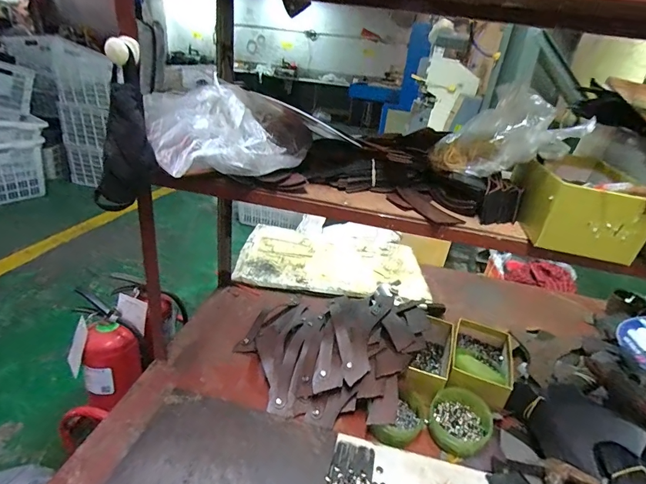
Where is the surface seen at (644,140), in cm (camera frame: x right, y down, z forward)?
(41.6, -13.1, 47.0)

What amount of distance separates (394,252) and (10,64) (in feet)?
8.152

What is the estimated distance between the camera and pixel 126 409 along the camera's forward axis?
2.010 feet

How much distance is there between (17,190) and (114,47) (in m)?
2.263

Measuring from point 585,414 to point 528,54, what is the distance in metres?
1.629

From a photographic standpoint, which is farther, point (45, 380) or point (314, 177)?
point (45, 380)

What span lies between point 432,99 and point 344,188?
7.991 ft

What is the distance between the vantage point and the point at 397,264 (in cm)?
113.0

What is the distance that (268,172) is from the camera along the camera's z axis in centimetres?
51.6

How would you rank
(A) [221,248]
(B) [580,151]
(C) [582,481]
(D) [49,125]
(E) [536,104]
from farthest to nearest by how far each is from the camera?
1. (D) [49,125]
2. (A) [221,248]
3. (B) [580,151]
4. (C) [582,481]
5. (E) [536,104]

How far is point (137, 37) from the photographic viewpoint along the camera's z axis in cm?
46.9

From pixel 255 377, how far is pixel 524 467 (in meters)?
0.484

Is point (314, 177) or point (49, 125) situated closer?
point (314, 177)

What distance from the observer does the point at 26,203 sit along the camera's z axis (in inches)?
85.04

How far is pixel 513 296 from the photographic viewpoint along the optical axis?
1.021 meters

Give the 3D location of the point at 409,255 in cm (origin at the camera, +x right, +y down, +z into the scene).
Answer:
(28.2, 4.3, 118.7)

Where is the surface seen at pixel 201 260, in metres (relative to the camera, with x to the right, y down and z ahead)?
(-0.540, 0.083, 1.622)

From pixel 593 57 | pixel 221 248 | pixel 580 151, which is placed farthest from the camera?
pixel 593 57

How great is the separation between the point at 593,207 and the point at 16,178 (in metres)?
2.691

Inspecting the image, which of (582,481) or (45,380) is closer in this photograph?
(582,481)

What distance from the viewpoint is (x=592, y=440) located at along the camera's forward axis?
57.1cm

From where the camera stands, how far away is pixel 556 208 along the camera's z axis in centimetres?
42.8

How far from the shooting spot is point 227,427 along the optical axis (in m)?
0.576
